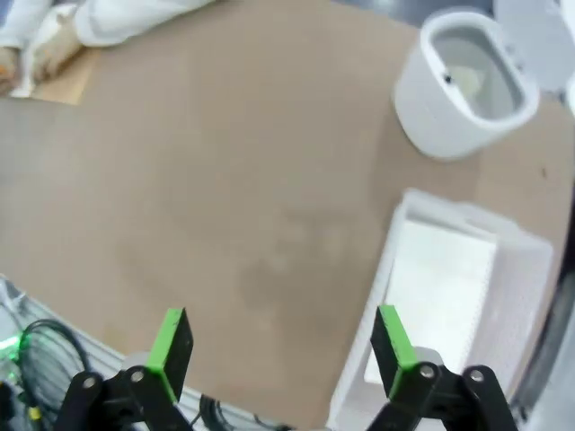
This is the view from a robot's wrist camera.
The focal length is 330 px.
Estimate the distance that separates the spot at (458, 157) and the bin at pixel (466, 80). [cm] 10.6 cm.
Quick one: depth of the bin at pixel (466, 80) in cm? 33.8 cm.
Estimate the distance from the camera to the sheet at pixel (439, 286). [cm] 38.7 cm.
